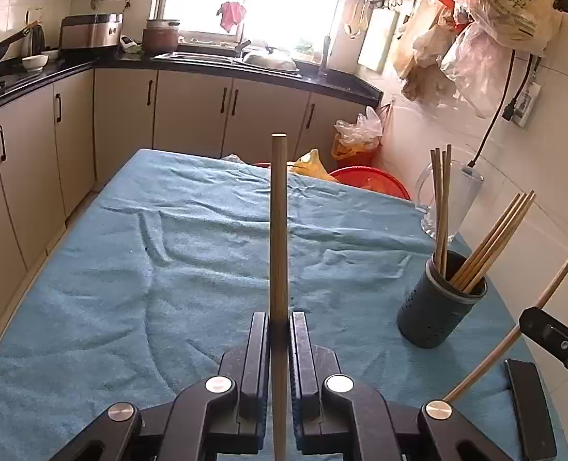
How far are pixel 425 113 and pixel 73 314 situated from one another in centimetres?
116.6

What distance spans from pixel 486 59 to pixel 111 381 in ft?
3.172

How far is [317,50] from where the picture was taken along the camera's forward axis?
70.24 inches

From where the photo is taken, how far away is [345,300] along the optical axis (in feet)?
1.281

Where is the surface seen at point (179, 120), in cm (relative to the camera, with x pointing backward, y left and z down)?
(-144.3, 51.2, -54.8)

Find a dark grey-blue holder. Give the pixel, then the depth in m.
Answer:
[440,312], 0.317 m

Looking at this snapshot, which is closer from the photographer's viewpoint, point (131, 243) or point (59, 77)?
point (131, 243)

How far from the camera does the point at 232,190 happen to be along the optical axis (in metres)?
0.544

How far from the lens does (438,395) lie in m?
0.294

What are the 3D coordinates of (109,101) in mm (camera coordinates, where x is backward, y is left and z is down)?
(-1342, 881, -663)

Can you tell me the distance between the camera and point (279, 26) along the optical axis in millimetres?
1715

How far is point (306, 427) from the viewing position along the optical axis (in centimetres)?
6.4

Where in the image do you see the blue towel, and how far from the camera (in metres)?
(127,309), 0.296 metres

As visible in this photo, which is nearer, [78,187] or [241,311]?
[241,311]

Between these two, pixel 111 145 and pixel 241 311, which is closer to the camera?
pixel 241 311

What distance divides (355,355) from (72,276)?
13.07 inches

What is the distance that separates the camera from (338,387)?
0.073 m

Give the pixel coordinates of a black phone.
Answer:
(531,410)

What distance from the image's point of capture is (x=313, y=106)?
1450 millimetres

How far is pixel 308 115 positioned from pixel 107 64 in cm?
104.2

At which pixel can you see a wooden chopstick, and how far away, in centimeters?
(278, 216), 11.5 centimeters
